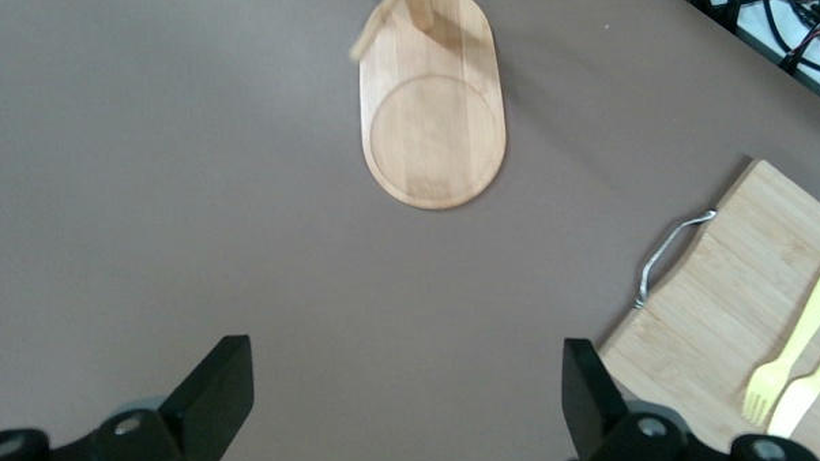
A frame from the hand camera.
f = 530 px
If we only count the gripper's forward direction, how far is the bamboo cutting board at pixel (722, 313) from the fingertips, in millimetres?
299 millimetres

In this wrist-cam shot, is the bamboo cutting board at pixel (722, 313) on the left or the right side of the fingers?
right

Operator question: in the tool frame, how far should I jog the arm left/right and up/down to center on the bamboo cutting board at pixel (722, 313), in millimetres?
right 263 millimetres and down 94 millimetres

